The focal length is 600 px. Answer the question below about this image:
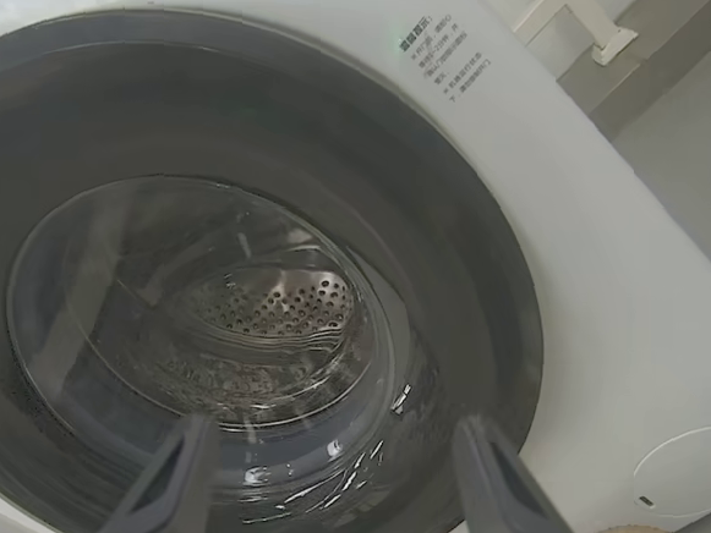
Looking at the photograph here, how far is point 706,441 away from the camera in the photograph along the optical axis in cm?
48.7

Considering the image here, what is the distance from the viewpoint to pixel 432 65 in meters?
0.369

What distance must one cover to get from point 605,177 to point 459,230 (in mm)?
108

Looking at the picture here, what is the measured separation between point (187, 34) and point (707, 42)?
106.5 centimetres

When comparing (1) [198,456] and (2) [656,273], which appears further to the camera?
(2) [656,273]

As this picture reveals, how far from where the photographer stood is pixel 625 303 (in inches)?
17.00

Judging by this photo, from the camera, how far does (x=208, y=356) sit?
52.0 centimetres

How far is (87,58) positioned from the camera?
1.045ft

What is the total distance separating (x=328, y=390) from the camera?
1.709 ft

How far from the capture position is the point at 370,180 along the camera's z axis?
35.0cm

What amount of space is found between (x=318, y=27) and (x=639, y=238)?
23.9 centimetres

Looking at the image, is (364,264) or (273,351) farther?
(273,351)

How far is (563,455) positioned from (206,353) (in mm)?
316

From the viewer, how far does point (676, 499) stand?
1.690 ft

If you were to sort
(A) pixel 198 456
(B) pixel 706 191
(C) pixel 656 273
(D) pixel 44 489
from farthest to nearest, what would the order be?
(B) pixel 706 191, (D) pixel 44 489, (C) pixel 656 273, (A) pixel 198 456

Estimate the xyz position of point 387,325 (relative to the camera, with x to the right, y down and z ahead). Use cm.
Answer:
(2.2, 4.3, 44.1)

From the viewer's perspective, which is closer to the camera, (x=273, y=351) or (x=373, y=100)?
(x=373, y=100)

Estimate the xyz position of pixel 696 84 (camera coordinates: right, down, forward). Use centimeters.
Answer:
(55.4, -29.1, 108.1)

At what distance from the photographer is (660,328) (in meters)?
0.441

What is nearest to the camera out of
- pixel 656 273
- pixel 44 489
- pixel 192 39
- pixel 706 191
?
pixel 192 39

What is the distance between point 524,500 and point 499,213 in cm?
27.6

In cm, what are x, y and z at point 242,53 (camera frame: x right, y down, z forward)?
(-5.6, -10.2, 31.4)

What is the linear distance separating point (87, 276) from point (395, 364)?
243 mm
